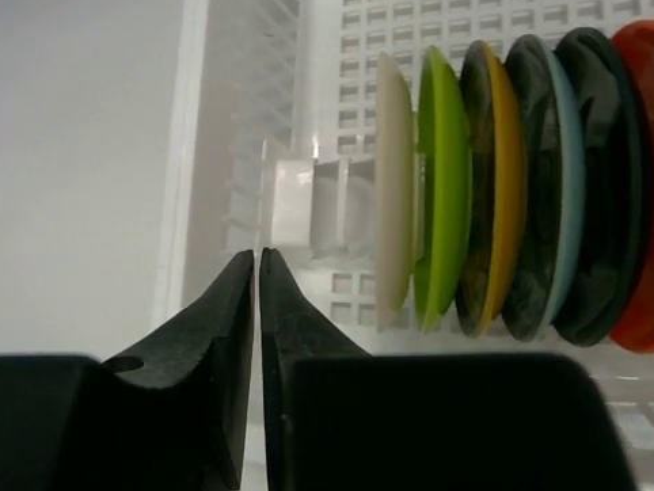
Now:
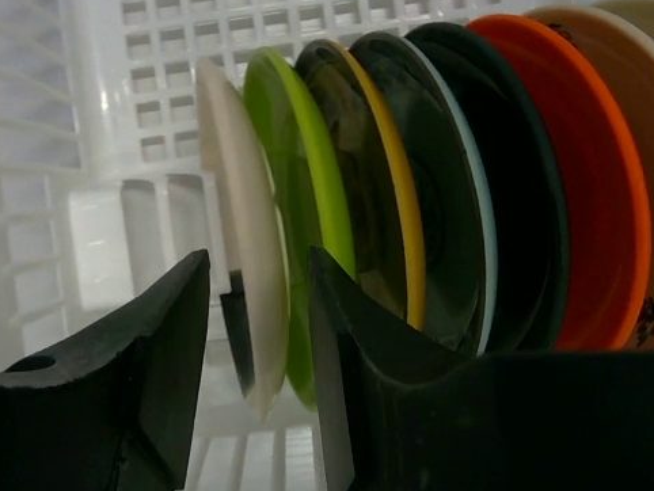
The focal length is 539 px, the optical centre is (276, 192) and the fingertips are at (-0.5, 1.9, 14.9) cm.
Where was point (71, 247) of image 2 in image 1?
[271, 199]
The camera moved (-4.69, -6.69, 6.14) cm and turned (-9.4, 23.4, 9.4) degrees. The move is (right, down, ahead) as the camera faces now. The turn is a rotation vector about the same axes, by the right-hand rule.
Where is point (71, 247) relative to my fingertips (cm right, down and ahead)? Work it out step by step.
Same point in image 1: (271, 199)
Lens distortion: small
With the camera's turn undone = (271, 199) rotated by (9.4, -23.4, -9.4) degrees = (29, 126)
Shift in y = 126 − 247 = -121 px
Pixels from centre = 126 − 192 = -66 px
Depth = (focal length × move down − pixels from centre × move ahead) ÷ shift = (539 × (-6.69) − (-66) × 6.14) ÷ (-121) = (-3605.91 − (-405.24)) ÷ (-121) = -3200.67 ÷ (-121) = 26.5 cm
Right of the camera = (x − centre x) × depth ÷ focal length = (71 − 276) × 26.5 ÷ 539 = -10.1 cm
Down from the camera = (y − centre y) × depth ÷ focal length = (247 − 192) × 26.5 ÷ 539 = 2.7 cm
Offset = (right, down, depth) − fingertips = (-10.1, 2.7, 26.5) − (-0.5, 1.9, 14.9) = (-9.6, 0.8, 11.6) cm
Is that point where the fingertips would close? no
